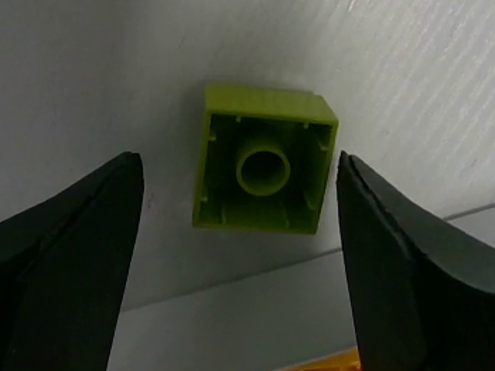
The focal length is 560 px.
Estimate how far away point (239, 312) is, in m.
0.155
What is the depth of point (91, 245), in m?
0.104
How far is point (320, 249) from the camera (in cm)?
16.8
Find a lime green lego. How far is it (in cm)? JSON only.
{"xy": [269, 138], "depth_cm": 13.3}
